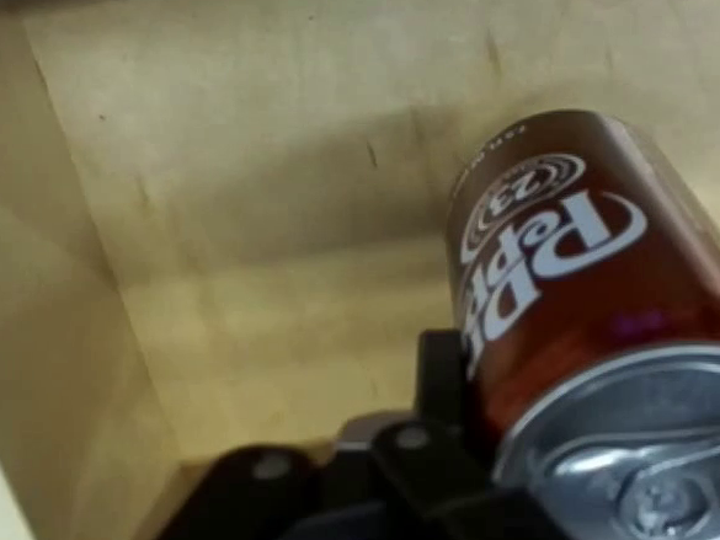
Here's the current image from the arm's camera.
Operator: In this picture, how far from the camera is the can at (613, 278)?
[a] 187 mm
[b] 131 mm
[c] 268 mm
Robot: b
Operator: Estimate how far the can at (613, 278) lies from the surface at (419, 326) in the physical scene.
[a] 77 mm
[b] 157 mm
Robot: b
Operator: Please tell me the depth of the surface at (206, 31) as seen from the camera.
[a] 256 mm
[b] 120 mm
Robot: a
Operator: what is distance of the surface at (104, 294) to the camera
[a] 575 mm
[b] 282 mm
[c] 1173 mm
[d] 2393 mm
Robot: b
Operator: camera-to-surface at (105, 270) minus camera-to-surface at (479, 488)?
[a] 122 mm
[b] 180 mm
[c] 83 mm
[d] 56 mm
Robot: b
